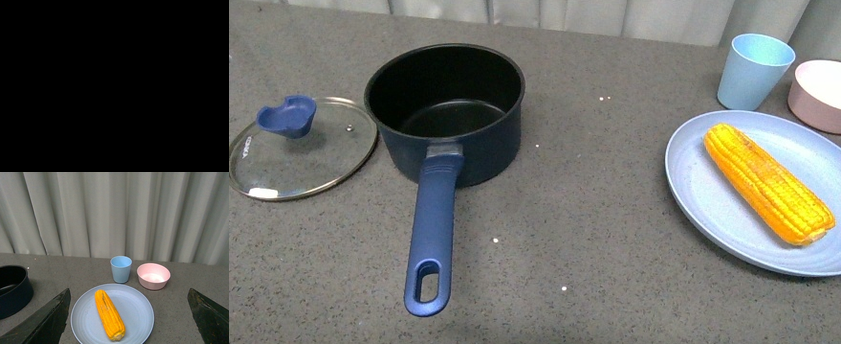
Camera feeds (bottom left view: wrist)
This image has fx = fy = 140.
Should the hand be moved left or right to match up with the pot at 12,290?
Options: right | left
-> left
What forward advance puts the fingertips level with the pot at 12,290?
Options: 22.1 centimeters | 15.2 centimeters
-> 22.1 centimeters
